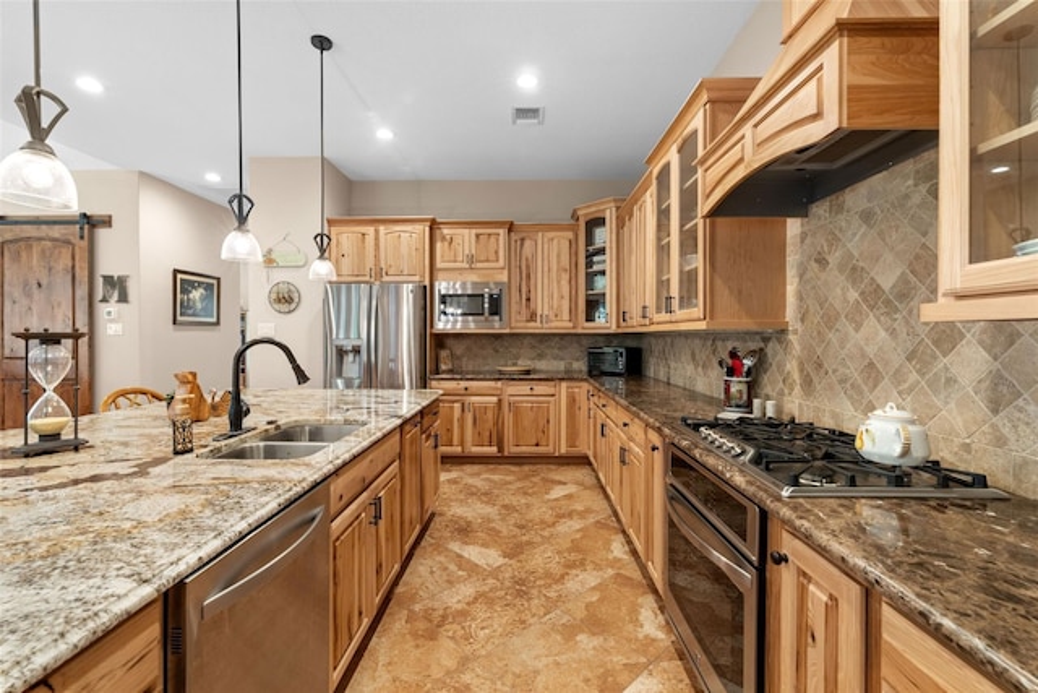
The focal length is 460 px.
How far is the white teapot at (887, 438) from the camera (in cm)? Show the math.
Edges: (854, 440), (928, 440)
Physical size ~ 19.9 cm
Apparent size = 928 - 854 = 74 px
Depth = focal length * physical size / apparent size = 460 * 19.9 / 74 = 123.7 cm
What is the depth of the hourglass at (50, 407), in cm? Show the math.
Edges: (46, 328), (47, 454)
Physical size ~ 39.3 cm
Apparent size = sqrt((47 - 46)**2 + (454 - 328)**2) = 126 px
Depth = focal length * physical size / apparent size = 460 * 39.3 / 126 = 143.5 cm
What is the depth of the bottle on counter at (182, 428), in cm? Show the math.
Edges: (177, 394), (184, 454)
Physical size ~ 19.8 cm
Apparent size = sqrt((184 - 177)**2 + (454 - 394)**2) = 60 px
Depth = focal length * physical size / apparent size = 460 * 19.8 / 60 = 151.8 cm
